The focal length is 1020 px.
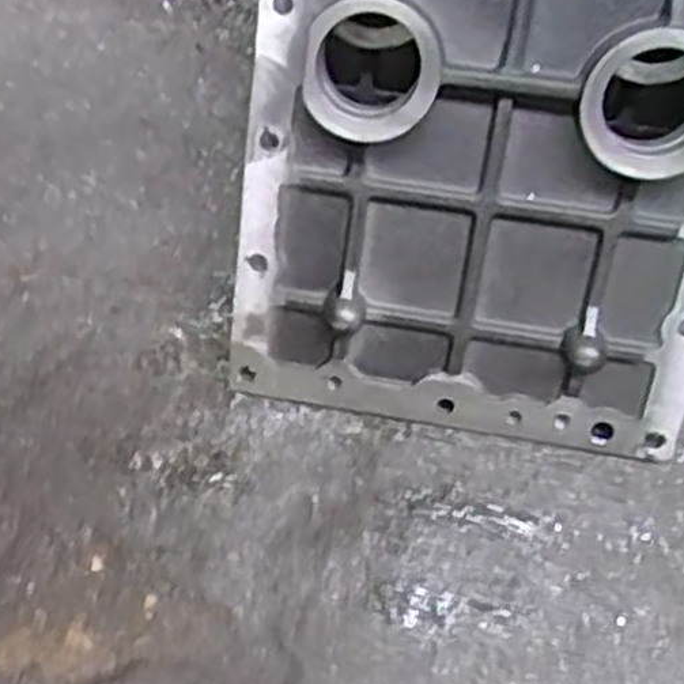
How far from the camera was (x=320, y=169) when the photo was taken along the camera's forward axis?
0.475 metres

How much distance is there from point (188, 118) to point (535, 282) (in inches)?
9.25

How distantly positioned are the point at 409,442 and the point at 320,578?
80mm

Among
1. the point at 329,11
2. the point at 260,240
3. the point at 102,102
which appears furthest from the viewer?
the point at 102,102

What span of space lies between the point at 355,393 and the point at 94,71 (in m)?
0.262

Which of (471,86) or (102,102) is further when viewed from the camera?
(102,102)

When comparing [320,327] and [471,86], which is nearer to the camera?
[471,86]

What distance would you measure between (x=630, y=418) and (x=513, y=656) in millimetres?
126

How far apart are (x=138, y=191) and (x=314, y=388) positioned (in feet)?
0.521

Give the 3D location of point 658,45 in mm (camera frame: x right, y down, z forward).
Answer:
(131, -123, 432)

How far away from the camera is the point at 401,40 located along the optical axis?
45.7 cm

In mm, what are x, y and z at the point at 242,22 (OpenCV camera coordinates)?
(-60, -193, 610)

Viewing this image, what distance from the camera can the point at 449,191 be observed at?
0.474m

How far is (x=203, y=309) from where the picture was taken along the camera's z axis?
1.783ft

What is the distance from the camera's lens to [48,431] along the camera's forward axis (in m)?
0.517

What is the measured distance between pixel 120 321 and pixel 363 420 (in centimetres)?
14.3

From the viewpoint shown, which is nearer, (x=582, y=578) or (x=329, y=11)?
(x=329, y=11)

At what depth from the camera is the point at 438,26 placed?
1.482ft

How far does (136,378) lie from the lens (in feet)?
1.739

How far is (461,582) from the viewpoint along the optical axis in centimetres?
49.1

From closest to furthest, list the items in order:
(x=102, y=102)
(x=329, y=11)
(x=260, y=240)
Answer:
(x=329, y=11)
(x=260, y=240)
(x=102, y=102)

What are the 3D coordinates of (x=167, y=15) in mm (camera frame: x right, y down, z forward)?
(-106, -199, 613)

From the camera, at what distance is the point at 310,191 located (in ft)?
1.572
